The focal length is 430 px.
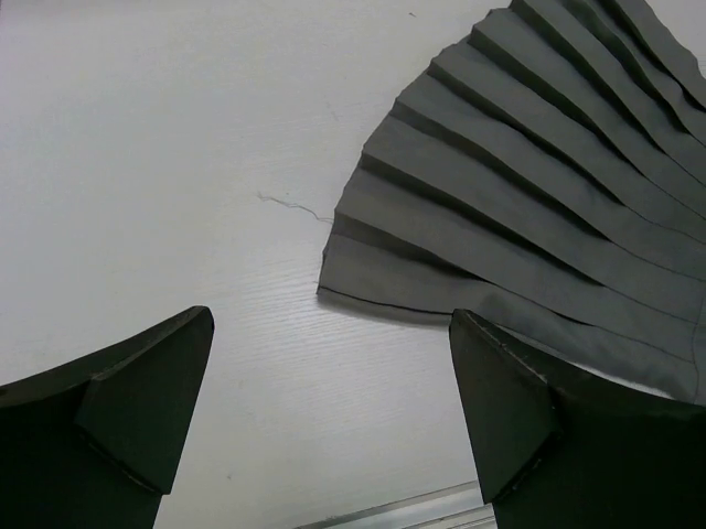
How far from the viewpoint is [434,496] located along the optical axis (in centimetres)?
33.2

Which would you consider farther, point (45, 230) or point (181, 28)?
point (181, 28)

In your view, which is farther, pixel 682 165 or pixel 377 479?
pixel 682 165

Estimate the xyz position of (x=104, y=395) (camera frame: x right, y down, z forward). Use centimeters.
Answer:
(-4.8, 2.5, 8.4)

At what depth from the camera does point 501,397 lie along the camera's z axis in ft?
0.328

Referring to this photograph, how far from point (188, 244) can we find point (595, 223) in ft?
1.320

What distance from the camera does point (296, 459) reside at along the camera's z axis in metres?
0.341

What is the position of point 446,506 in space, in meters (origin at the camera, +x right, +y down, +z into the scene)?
(0.076, 0.184, 0.328)

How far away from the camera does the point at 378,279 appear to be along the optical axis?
0.401m

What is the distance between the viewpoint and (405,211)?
42.7 centimetres

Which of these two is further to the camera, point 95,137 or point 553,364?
point 95,137

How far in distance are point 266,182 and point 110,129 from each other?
183mm

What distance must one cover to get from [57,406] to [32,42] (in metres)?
0.608

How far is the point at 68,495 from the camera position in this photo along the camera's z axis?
7.4 centimetres

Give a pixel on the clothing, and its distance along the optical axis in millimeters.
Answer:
(528, 187), 441 millimeters

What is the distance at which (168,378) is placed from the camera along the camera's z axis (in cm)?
11.4

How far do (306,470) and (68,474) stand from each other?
293 millimetres

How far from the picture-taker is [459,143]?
456mm
